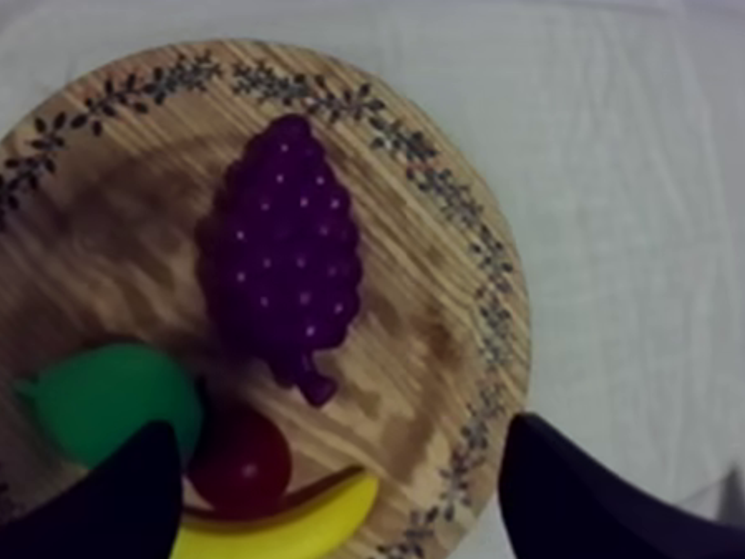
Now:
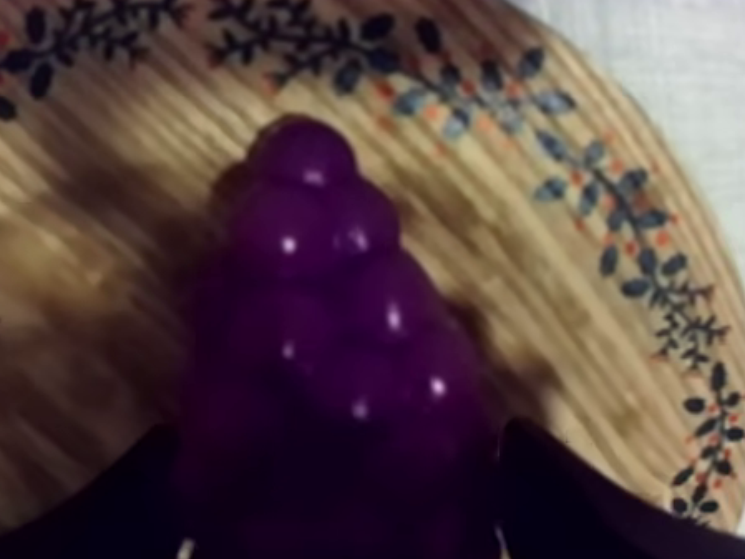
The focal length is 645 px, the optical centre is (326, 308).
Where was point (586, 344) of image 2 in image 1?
[406, 215]
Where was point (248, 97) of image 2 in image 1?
[248, 108]
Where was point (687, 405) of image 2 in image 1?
[470, 249]
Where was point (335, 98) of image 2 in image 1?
[283, 108]
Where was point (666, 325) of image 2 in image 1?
[445, 205]
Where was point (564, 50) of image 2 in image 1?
[379, 84]
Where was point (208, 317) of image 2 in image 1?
[239, 180]
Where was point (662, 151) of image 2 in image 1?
[429, 123]
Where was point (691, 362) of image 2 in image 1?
[465, 224]
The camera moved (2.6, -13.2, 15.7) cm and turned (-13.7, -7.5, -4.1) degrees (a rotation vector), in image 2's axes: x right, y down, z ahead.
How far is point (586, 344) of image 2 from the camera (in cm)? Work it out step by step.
Same point in image 1: (406, 215)
Lens distortion: too large to triangulate
Depth ≈ 15.4 cm
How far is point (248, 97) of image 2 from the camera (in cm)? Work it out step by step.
Same point in image 1: (248, 108)
Lens distortion: too large to triangulate
Depth ≈ 13.0 cm
